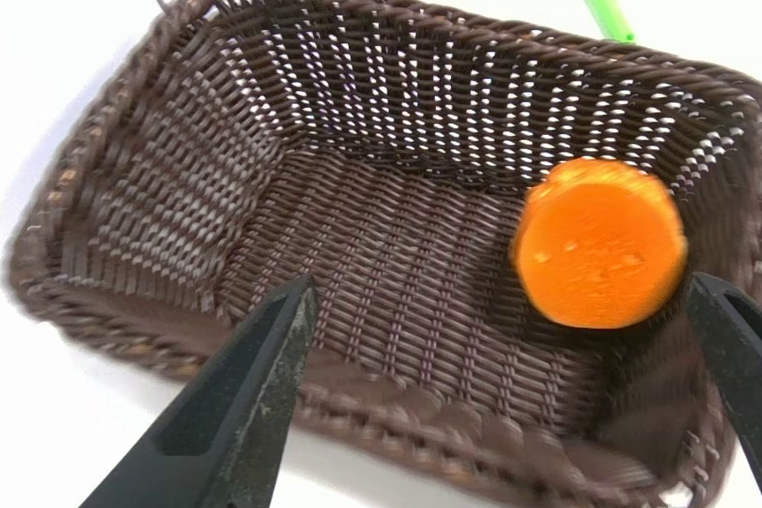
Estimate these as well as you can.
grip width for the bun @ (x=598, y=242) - 3.1 inches.
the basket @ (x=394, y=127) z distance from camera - 12.5 inches.
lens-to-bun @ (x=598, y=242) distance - 9.7 inches.
